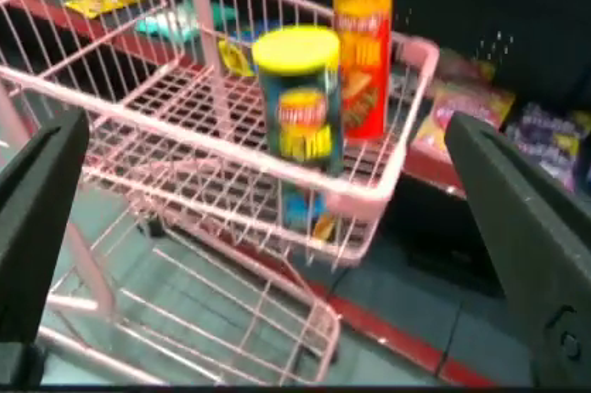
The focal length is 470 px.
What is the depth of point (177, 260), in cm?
114.2
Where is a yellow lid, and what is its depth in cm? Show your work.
Position in the image: (297, 48)
Opposite edges: (252, 50), (338, 50)
Apparent size = 338 − 252 = 86 px
True size ≈ 6.6 cm
Distance = focal length × true size / apparent size = 470 × 6.6 / 86 = 36.1 cm
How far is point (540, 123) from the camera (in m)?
0.81
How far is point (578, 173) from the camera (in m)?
0.72
